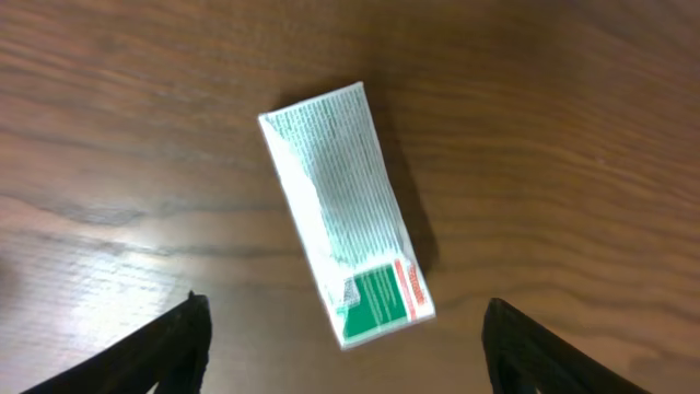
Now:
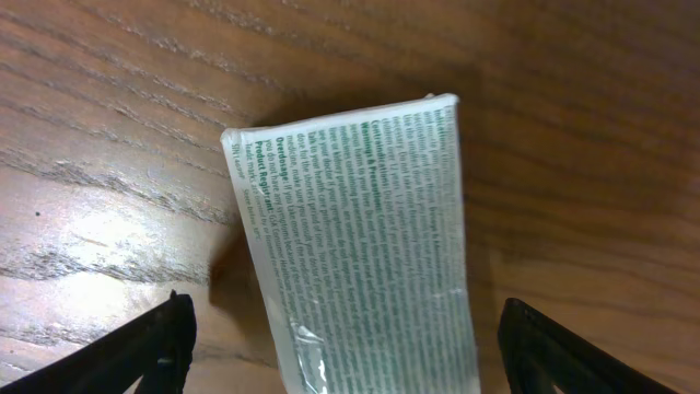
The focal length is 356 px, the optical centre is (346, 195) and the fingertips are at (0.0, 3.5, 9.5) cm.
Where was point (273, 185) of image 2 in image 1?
[286, 133]
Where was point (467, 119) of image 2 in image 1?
[377, 96]
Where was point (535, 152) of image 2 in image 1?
[421, 110]
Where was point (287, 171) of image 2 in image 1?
[291, 126]
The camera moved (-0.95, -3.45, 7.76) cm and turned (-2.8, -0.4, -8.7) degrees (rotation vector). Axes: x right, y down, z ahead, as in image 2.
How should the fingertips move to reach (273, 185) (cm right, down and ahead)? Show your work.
Match in image 1: (286, 133)
Lens distortion: small
With the camera's turn undone = (286, 133) rotated by (2.8, 0.4, 8.7) degrees = (299, 107)
Parallax in y = 107 - 185 = -78 px
Pixels from centre = 107 - 195 = -88 px
Depth = (focal length * move down - pixels from centre * move ahead) / parallax = (356 * (-3.45) - (-88) * 7.76) / (-78) = (-1228.2 - (-682.88)) / (-78) = -545.32 / (-78) = 7.0 cm
Right of the camera = (x - centre x) * depth / focal length = (273 - 346) * 7.0 / 356 = -1.4 cm
Down from the camera = (y - centre y) * depth / focal length = (185 - 195) * 7.0 / 356 = -0.2 cm
From the fingertips = (right, down, depth) - fingertips = (-1.4, -0.2, 7.0) - (0.0, 3.5, 9.5) = (-1.4, -3.7, -2.5) cm
Between the fingers? no
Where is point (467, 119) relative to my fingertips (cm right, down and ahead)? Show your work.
Match in image 1: (377, 96)
Lens distortion: small
With the camera's turn undone = (377, 96) rotated by (2.8, 0.4, 8.7) degrees = (396, 83)
Parallax in x = 396 - 467 = -71 px
Pixels from centre = 396 - 346 = 50 px
Depth = (focal length * move right - pixels from centre * move ahead) / parallax = (356 * (-0.95) - 50 * 7.76) / (-71) = (-338.2 - 388) / (-71) = -726.2 / (-71) = 10.2 cm
Right of the camera = (x - centre x) * depth / focal length = (467 - 346) * 10.2 / 356 = 3.5 cm
Down from the camera = (y - centre y) * depth / focal length = (119 - 195) * 10.2 / 356 = -2.2 cm
From the fingertips = (right, down, depth) - fingertips = (3.5, -2.2, 10.2) - (0.0, 3.5, 9.5) = (3.5, -5.7, 0.7) cm
Between the fingers? no
